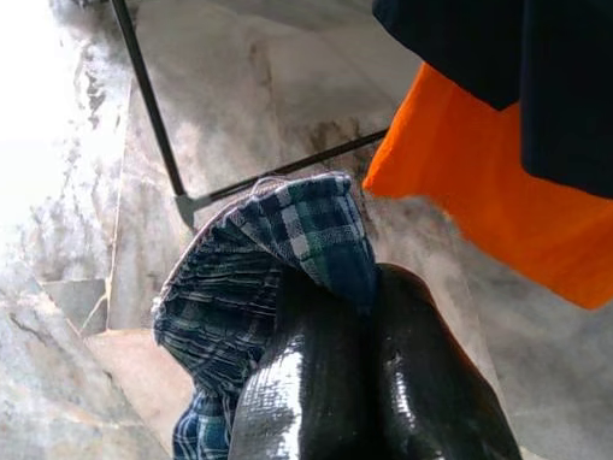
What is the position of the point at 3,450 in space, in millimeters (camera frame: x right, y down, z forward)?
(-406, 296, 638)

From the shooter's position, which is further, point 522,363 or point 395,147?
point 522,363

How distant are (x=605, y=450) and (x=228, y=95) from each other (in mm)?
957

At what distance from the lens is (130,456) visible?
0.65 metres

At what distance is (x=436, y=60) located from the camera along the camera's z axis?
399 mm

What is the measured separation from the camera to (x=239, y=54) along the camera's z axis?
1.13 metres

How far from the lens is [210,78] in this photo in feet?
3.51

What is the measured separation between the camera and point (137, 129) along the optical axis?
0.97m

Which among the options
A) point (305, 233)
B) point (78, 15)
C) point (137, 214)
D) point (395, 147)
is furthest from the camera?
point (78, 15)

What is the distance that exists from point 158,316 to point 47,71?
110.3 cm

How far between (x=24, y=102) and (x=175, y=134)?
30.4cm

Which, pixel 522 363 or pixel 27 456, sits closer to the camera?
pixel 27 456

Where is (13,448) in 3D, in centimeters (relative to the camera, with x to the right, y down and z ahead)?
(-39.4, 29.4, 64.1)

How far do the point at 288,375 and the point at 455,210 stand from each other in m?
0.59

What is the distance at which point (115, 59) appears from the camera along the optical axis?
3.516ft

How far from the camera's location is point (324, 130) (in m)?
1.03

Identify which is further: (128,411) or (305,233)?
(128,411)

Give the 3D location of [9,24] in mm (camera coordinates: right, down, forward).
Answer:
(-655, -451, 1092)

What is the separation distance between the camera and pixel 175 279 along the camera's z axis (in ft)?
0.34

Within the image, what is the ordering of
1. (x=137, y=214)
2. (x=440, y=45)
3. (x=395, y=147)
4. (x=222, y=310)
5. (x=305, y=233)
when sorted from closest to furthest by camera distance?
(x=305, y=233), (x=222, y=310), (x=440, y=45), (x=395, y=147), (x=137, y=214)

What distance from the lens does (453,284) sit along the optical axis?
2.815 ft

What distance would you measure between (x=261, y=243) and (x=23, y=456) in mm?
735
